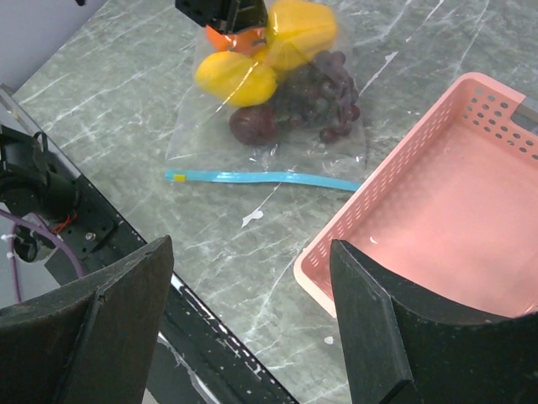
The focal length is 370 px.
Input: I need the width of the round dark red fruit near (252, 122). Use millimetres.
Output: ~62 millimetres
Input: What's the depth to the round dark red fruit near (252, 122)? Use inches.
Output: ~18.4 inches
